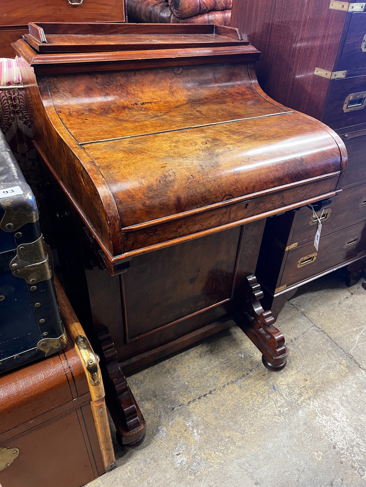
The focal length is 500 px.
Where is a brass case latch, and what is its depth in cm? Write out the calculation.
Pixel: (89, 360)
Opposite edges: (79, 335), (98, 384)
Apparent size = sqrt((98 - 79)**2 + (384 - 335)**2) = 53 px
Real size ~ 11.2 cm
Distance = focal length * real size / apparent size = 500 * 11.2 / 53 = 105.7 cm
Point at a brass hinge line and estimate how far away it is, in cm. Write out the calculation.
Pixel: (185, 127)
Opposite edges: (79, 143), (292, 111)
Apparent size = sqrt((292 - 79)**2 + (143 - 111)**2) = 215 px
Real size ~ 46.7 cm
Distance = focal length * real size / apparent size = 500 * 46.7 / 215 = 108.6 cm
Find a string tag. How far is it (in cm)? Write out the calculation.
Pixel: (318, 227)
Opposite edges: (311, 204), (317, 251)
Apparent size = sqrt((317 - 311)**2 + (251 - 204)**2) = 47 px
Real size ~ 12.2 cm
Distance = focal length * real size / apparent size = 500 * 12.2 / 47 = 129.8 cm
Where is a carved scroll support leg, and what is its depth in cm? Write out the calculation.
Pixel: (120, 396)
Opposite edges: (101, 330), (134, 447)
Apparent size = sqrt((134 - 101)**2 + (447 - 330)**2) = 122 px
Real size ~ 31.3 cm
Distance = focal length * real size / apparent size = 500 * 31.3 / 122 = 128.3 cm
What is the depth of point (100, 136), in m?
1.022
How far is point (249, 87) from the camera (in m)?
1.302
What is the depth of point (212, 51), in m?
1.226
